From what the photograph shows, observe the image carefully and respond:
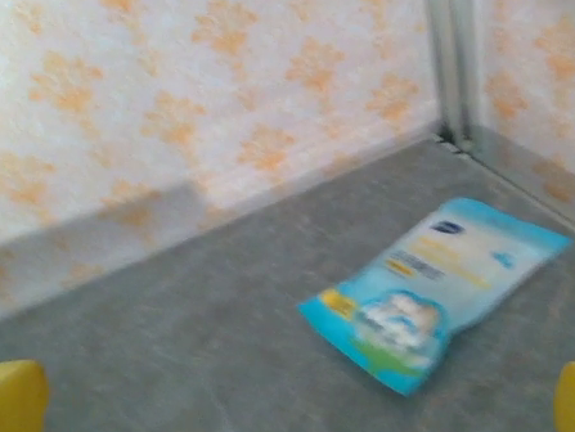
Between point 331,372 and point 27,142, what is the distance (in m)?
0.317

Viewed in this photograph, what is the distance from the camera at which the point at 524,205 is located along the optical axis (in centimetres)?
39.4

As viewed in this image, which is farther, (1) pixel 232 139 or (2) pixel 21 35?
(1) pixel 232 139

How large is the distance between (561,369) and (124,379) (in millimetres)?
280

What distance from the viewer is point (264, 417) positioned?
30.4cm

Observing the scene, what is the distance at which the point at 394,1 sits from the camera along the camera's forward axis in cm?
47.0

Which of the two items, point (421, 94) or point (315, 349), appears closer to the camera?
point (315, 349)

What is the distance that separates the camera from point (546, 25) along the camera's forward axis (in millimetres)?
387

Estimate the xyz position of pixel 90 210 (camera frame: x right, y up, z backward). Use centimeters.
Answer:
(-18.4, 0.6, -47.5)

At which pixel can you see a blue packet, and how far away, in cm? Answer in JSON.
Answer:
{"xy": [438, 293], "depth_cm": 32.4}

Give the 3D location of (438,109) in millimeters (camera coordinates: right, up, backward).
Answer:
(164, 116, -538)

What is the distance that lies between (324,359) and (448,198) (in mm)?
183

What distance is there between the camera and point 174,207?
500 mm

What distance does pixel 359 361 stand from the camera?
30.3 cm

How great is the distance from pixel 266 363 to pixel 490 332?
14.3cm

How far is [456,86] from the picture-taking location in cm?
50.1

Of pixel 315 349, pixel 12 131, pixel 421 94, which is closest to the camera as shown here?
pixel 315 349

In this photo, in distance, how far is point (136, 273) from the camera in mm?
455
